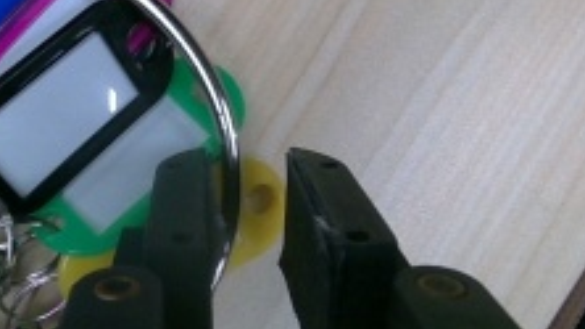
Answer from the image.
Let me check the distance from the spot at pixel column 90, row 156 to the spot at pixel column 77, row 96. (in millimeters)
Measured in 3D, the distance from the spot at pixel column 90, row 156 to the spot at pixel column 77, row 96 is 11 millimetres.
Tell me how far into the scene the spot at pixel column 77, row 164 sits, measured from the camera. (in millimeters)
Measured from the camera, the spot at pixel column 77, row 164 is 96 millimetres away.
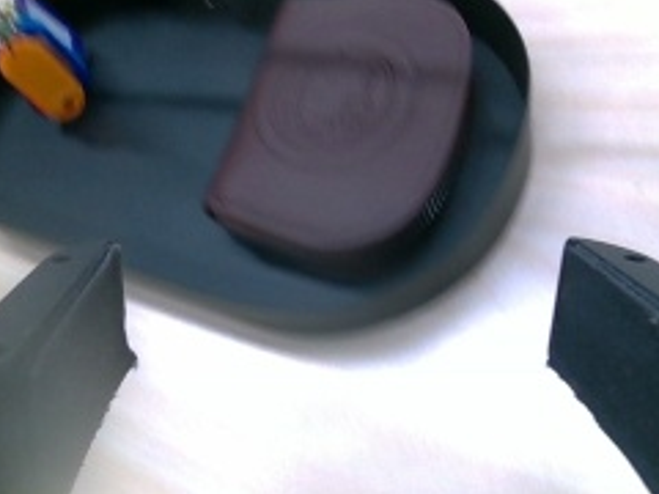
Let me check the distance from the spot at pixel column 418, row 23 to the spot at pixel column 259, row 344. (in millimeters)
Measured in 3D, the distance from the spot at pixel column 418, row 23 to the spot at pixel column 259, row 344 is 131 millimetres.
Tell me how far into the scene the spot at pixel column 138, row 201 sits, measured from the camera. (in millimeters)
Measured from the camera, the spot at pixel column 138, row 201 is 266 millimetres away.
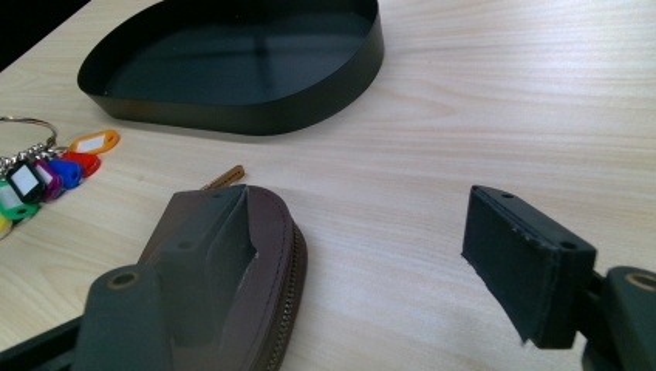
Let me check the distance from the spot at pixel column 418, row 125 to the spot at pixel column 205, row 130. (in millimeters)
Measured in 3D, the distance from the spot at pixel column 418, row 125 to the spot at pixel column 205, row 130 is 159 millimetres.
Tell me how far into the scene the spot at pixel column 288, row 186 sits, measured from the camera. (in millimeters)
Measured from the camera, the spot at pixel column 288, row 186 is 204 millimetres away.
